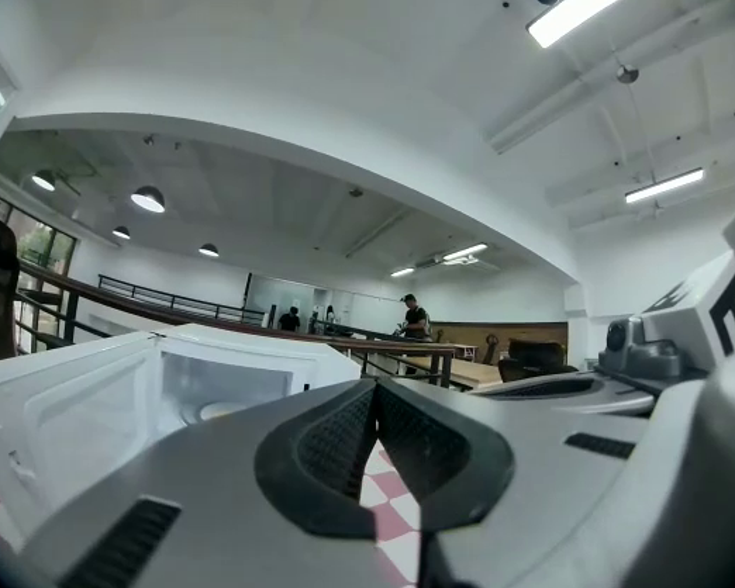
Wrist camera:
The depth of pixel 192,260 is 4.46 m.
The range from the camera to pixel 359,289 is 5.88 m.
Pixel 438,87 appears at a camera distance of 1.61 m.
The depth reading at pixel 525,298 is 4.03 m.
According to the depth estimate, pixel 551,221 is 2.65 m from the camera.
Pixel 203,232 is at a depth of 4.36 m.
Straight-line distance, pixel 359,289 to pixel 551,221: 4.63 m.
